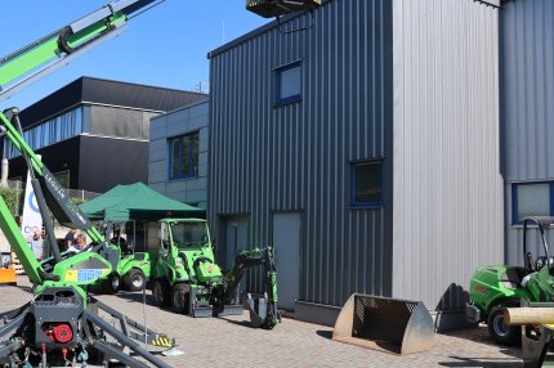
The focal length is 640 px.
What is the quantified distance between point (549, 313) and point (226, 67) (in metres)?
11.5

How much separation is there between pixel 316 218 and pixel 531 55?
561 centimetres

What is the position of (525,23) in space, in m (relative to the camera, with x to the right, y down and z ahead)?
(5.22, -3.39, 13.96)

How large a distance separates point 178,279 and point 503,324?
7.30 metres

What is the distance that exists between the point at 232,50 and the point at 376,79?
5.79 m

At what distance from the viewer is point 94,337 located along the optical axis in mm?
7491

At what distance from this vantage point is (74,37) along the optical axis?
877 centimetres

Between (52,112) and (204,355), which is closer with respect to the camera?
(204,355)

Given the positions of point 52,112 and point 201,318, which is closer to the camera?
point 201,318

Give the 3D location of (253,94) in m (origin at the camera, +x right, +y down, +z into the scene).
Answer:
(-0.63, -2.35, 16.71)

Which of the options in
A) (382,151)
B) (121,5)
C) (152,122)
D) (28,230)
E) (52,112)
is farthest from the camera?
(52,112)

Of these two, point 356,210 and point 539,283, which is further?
point 356,210

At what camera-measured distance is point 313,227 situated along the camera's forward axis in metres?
14.3

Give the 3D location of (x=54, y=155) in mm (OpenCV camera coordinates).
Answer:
(-14160, -1850, 39670)

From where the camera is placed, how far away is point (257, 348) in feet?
35.5

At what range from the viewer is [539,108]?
13.5 meters

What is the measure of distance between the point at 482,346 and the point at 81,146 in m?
29.6

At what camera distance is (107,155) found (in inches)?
1462

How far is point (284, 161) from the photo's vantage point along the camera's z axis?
15.4 metres

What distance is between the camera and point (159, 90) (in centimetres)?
3946

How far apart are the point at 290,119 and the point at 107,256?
7.56 m

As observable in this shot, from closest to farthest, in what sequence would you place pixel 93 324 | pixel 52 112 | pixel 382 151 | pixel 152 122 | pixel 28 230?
pixel 93 324 < pixel 382 151 < pixel 28 230 < pixel 152 122 < pixel 52 112

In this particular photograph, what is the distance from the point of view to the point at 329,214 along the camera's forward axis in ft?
45.7
